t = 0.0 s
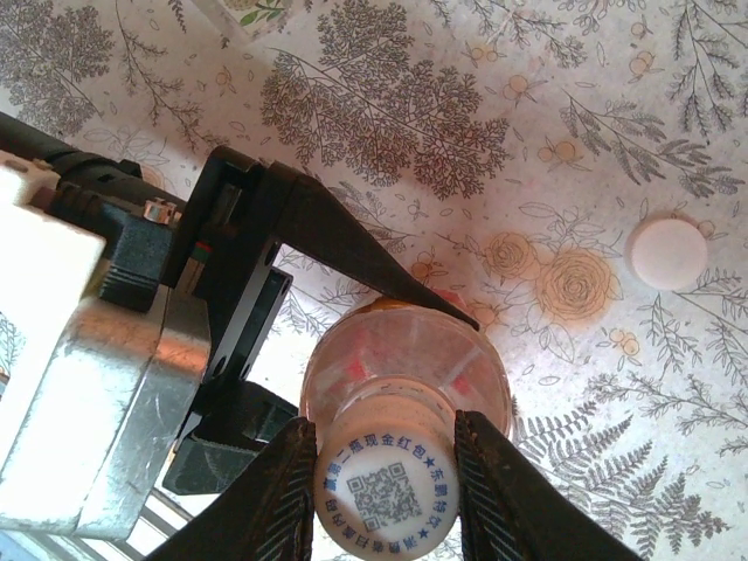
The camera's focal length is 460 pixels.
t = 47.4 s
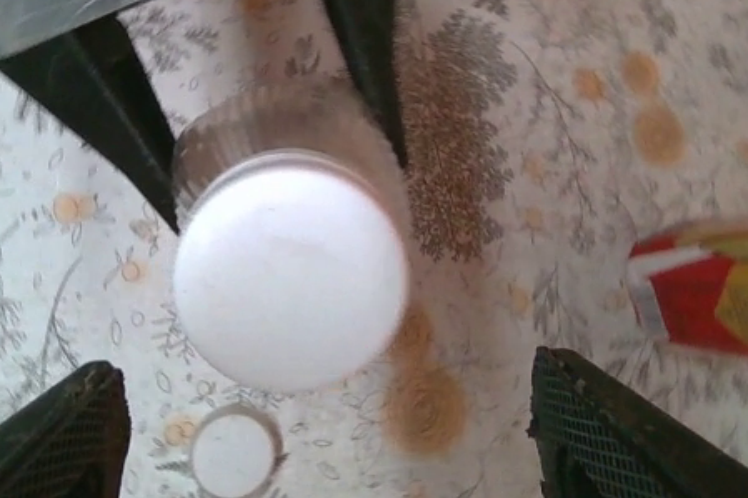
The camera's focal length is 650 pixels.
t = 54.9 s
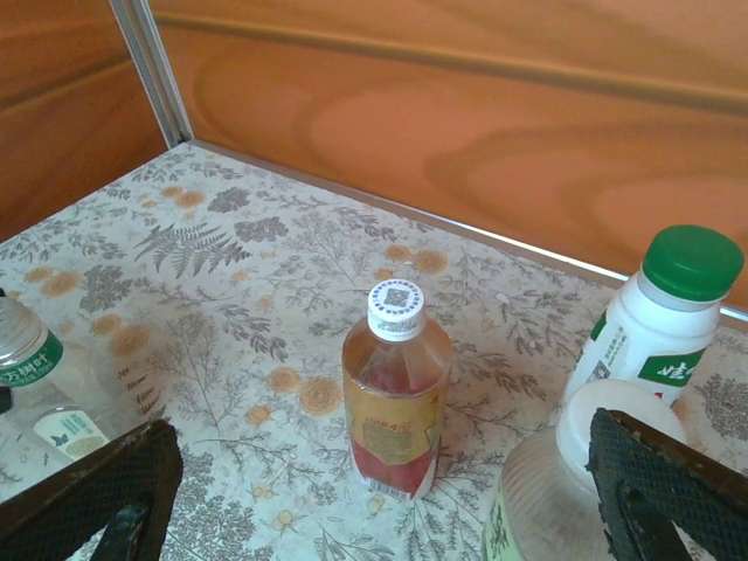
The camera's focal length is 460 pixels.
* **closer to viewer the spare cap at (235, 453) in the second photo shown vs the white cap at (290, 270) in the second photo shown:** the white cap
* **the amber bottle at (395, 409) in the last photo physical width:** 0.058 meters
